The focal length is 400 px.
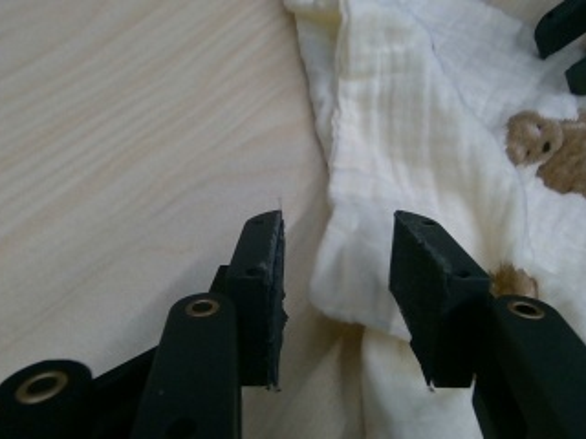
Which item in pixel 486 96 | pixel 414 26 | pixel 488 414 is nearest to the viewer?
pixel 488 414

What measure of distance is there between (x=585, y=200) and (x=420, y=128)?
8.9cm

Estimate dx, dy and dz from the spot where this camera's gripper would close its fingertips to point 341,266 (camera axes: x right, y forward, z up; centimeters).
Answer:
(0.1, 0.1, -0.6)

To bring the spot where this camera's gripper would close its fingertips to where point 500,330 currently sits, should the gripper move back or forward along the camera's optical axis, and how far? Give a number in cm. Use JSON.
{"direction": "back", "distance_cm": 5.0}

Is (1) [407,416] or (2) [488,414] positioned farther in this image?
(1) [407,416]

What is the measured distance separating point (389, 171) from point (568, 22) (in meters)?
0.146

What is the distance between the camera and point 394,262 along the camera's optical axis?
9.8cm

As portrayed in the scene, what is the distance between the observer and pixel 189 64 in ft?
0.597

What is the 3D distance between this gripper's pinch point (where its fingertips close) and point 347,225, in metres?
0.012

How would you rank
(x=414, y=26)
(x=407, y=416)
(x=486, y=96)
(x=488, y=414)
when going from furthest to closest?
(x=486, y=96)
(x=414, y=26)
(x=407, y=416)
(x=488, y=414)

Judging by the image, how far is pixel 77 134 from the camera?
0.156 metres

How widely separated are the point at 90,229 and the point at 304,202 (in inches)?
2.99

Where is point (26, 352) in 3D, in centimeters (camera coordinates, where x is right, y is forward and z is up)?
(-7.7, 11.6, -3.8)

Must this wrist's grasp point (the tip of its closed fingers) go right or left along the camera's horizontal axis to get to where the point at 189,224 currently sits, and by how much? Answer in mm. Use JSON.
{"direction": "left", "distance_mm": 49}

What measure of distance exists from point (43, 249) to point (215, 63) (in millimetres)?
108

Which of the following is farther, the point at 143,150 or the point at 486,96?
the point at 486,96

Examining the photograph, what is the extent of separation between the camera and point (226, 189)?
0.496 ft

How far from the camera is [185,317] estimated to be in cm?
6.7

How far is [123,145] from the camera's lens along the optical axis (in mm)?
156

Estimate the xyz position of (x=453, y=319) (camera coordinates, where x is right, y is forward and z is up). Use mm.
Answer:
(30, 72, -18)

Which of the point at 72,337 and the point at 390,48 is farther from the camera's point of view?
the point at 390,48

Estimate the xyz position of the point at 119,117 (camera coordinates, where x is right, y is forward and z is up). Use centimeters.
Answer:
(-7.0, 16.2, 4.1)

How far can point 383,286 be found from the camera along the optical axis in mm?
111

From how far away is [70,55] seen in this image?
17.6 centimetres

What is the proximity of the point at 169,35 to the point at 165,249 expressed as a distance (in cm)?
11.3

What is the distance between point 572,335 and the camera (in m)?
0.060

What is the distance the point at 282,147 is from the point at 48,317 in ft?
0.333
